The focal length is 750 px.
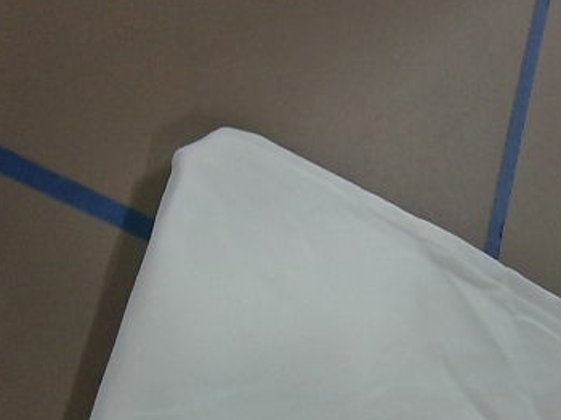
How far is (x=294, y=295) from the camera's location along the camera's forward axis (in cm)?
33.2

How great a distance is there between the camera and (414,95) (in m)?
0.40

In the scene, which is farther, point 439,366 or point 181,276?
point 439,366

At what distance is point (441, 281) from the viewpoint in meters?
0.37

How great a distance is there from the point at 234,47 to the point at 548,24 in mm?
212

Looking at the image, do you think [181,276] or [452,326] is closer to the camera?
[181,276]

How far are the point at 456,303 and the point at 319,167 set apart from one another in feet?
0.32

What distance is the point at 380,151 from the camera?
0.38 metres

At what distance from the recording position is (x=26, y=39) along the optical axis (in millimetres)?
322

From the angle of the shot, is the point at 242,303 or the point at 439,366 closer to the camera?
the point at 242,303

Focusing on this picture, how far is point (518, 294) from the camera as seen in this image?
1.257 feet

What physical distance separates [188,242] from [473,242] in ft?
0.50

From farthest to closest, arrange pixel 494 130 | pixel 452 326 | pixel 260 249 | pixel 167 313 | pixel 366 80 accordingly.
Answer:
pixel 494 130
pixel 366 80
pixel 452 326
pixel 260 249
pixel 167 313

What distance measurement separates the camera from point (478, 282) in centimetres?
37.5

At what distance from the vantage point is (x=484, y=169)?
402mm

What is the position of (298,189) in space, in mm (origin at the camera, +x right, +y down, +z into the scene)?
(9, -9, 348)

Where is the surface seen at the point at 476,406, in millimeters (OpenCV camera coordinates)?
(95, 95, 353)

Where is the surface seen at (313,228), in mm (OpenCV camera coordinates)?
(15, 9, 346)

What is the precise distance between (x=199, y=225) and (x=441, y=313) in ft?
0.42

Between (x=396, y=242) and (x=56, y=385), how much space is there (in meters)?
0.17

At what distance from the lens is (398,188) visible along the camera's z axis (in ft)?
1.23

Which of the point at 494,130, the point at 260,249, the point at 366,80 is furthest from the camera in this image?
the point at 494,130

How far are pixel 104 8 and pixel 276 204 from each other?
11.5 cm
